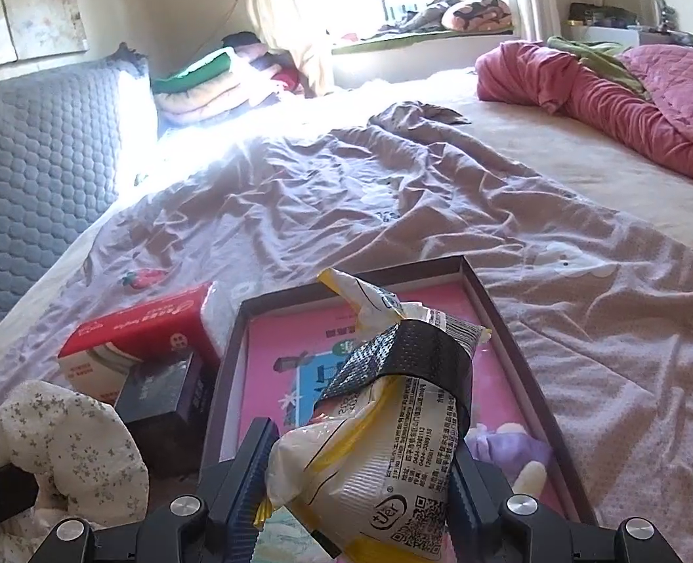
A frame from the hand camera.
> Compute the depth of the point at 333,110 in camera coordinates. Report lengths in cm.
129.4cm
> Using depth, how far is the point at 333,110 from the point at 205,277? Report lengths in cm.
98.3cm
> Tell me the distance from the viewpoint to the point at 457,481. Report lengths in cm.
8.3cm
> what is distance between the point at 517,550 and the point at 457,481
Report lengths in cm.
2.4cm
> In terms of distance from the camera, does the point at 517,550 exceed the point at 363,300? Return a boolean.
False
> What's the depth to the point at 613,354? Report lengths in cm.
26.4cm
